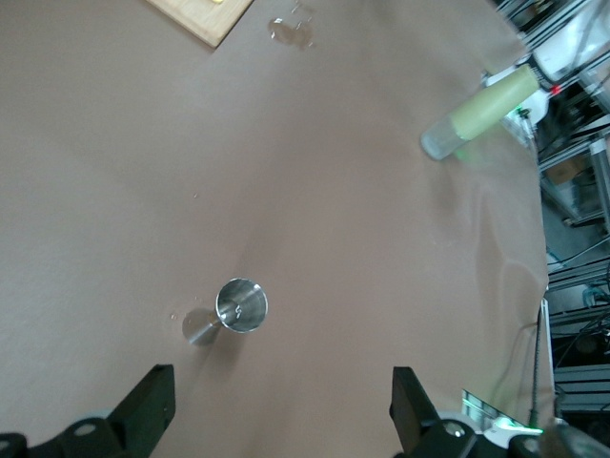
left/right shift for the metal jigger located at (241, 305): left 5.0 cm
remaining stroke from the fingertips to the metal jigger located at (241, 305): 16.9 cm
